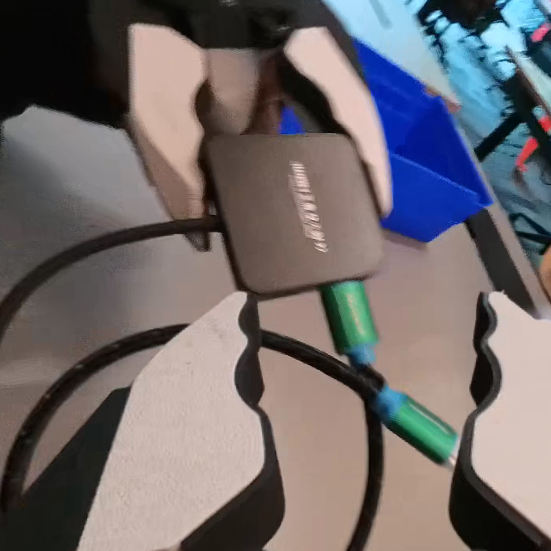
1. Give me the range from the camera to pixel (469,501). (Unit: centimetres) A rough figure will do.
The camera is 6 cm from pixel (469,501).
2. How far is pixel (418,426) from where the picture was taken? (Unit: centimetres) A rough figure will do.
Maybe 14 cm.
3. Which is the more faraway one, pixel (449,449) or pixel (371,135)?
Pixel (371,135) sits farther back.
4. Depth reading at pixel (331,381)? (Unit: centimetres) A rough figure will do.
I'd estimate 37 cm.
5. i need the depth for pixel (280,231)
(Unit: centimetres) A rough figure will do.
Its depth is about 17 cm.
6. I'd like the distance from the camera to pixel (306,339). (Unit: centimetres) A rough figure will do.
Roughly 38 cm.
